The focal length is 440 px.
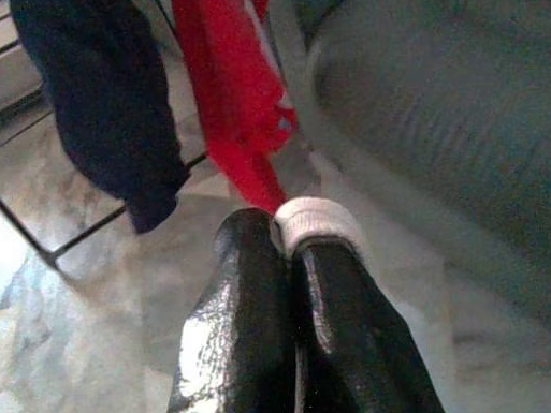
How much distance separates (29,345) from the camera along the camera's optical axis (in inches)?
34.35

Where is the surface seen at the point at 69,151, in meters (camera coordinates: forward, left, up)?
(0.504, 0.246, 0.065)

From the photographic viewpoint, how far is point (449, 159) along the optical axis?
531mm

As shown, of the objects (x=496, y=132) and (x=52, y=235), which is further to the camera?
(x=52, y=235)

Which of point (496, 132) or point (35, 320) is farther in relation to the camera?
point (35, 320)

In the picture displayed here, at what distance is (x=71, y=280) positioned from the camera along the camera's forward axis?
95.7cm

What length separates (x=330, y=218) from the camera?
0.09m

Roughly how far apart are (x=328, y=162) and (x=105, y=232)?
0.55 m

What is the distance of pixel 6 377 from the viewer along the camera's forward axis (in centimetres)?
84.0

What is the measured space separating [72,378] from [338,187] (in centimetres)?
65.0

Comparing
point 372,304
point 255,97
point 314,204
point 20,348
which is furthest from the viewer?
point 20,348

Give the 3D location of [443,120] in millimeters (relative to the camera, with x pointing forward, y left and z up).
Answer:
(533, -202, 104)

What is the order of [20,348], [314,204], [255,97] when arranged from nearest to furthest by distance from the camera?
[314,204] < [255,97] < [20,348]

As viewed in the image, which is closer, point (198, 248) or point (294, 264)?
point (294, 264)

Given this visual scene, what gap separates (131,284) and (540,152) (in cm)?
77.2

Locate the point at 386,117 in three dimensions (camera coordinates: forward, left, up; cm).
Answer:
(58.6, -14.7, 11.9)

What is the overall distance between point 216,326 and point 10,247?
1206mm

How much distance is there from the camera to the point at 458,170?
52.6 centimetres

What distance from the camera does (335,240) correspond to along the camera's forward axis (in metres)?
0.08

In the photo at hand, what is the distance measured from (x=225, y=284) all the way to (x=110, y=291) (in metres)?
0.93

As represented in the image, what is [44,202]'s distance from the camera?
1144 mm

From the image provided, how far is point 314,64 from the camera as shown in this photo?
66.5 centimetres

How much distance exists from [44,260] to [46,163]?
15.00 inches
